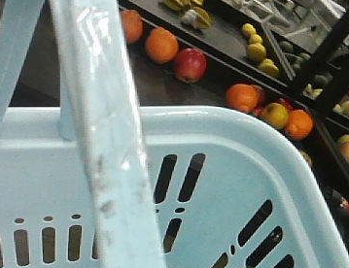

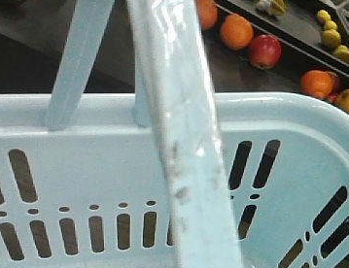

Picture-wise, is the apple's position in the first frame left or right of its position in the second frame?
left

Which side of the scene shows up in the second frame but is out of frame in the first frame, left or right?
left

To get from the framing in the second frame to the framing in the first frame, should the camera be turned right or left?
right

